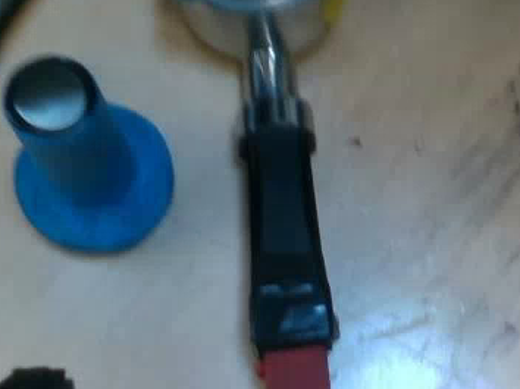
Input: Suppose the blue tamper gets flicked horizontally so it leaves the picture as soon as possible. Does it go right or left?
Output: left
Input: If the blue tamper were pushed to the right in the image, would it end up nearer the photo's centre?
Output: yes
